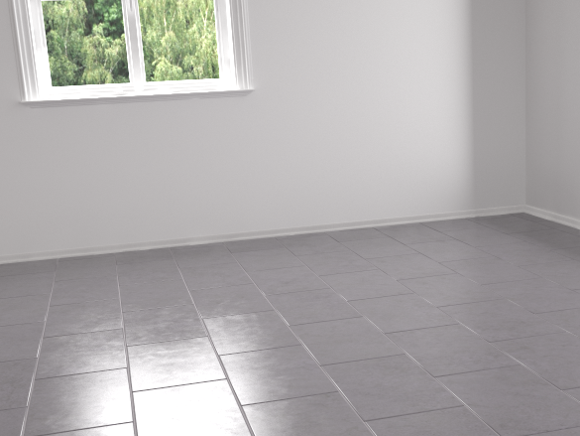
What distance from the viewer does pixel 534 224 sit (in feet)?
16.7

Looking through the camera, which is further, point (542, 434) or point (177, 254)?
point (177, 254)

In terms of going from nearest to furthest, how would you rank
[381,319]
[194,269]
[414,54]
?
1. [381,319]
2. [194,269]
3. [414,54]

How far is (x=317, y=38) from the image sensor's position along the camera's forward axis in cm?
512

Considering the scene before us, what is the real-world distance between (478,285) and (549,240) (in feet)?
3.37

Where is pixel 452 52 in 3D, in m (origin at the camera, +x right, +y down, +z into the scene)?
(0.98, -0.99, 5.30)

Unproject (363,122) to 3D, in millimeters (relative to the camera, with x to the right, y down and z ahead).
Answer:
(437, -562, 5245)

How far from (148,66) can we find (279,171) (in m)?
0.95

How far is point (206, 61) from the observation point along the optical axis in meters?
5.21

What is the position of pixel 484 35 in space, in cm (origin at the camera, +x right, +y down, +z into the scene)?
(117, -110, 532)

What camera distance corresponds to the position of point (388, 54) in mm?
5217

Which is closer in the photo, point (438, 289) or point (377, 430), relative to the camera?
point (377, 430)

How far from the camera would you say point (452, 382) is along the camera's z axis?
263 cm

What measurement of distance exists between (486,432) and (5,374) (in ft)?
5.45

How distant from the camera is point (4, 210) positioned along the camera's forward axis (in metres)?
4.90

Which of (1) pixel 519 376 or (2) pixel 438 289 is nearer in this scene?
(1) pixel 519 376

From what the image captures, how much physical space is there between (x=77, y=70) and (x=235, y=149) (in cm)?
97

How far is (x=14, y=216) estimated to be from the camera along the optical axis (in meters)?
4.92

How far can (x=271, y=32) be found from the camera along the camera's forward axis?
5057 millimetres

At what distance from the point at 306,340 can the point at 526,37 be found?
302 centimetres

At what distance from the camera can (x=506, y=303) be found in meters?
3.47

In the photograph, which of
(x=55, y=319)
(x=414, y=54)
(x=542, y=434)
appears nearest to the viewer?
(x=542, y=434)

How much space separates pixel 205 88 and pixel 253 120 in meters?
0.35
